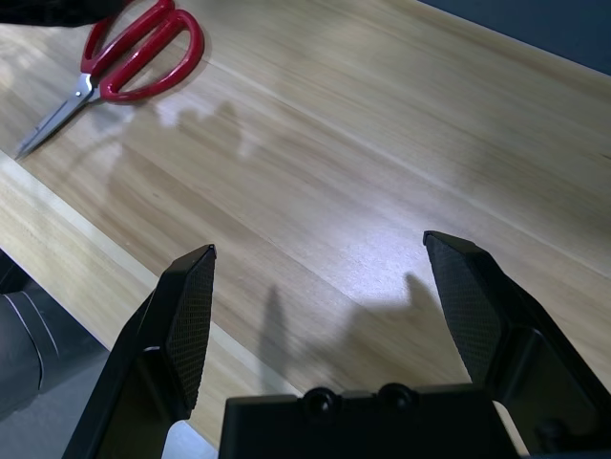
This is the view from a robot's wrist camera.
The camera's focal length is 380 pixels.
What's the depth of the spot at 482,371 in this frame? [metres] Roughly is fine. 0.09 metres
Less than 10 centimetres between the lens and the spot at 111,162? no
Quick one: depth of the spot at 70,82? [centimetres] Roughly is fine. 27 centimetres
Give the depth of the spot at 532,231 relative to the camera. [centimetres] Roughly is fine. 19 centimetres
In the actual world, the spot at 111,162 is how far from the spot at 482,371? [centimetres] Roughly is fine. 24 centimetres
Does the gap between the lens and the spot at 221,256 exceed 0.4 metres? no
